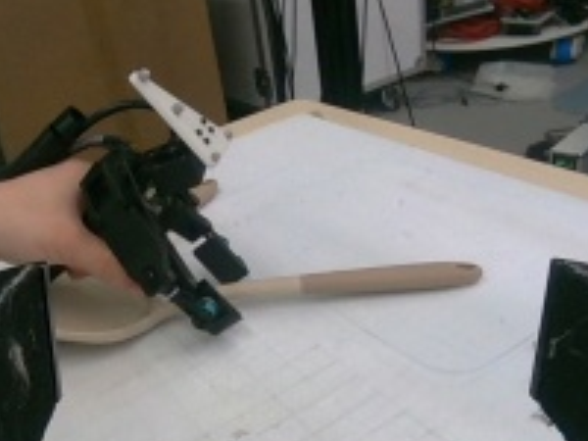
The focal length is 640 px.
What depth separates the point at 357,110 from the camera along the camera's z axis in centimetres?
163.8

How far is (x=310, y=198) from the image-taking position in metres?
0.601

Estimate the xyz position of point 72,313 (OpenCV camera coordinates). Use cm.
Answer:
(-16.6, 6.9, 45.9)

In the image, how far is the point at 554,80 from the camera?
2614 mm

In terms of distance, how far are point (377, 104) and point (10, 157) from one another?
142.8cm

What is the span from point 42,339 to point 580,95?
2647mm

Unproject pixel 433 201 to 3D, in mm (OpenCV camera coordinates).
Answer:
(117, -15, 563)

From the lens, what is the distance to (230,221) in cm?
58.3

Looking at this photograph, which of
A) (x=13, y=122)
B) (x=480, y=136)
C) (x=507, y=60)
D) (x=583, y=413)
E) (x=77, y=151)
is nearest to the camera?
(x=583, y=413)

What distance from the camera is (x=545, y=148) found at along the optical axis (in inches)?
80.39

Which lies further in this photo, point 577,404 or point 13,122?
point 13,122

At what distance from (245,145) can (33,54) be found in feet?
4.361

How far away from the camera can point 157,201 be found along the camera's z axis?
0.414 meters

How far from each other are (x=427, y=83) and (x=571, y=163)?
119.0 centimetres

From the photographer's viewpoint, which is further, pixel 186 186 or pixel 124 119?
pixel 124 119

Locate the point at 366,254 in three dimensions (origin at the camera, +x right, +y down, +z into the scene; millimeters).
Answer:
(54, 27, 500)

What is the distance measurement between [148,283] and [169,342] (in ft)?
0.218

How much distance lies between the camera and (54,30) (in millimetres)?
1820

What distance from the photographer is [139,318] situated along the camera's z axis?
43.9 centimetres

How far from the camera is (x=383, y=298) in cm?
44.8

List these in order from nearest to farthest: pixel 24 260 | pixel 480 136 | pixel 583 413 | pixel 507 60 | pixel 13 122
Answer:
pixel 583 413 < pixel 24 260 < pixel 13 122 < pixel 480 136 < pixel 507 60

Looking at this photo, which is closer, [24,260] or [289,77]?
[24,260]

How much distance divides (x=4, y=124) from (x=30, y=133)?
0.079 m
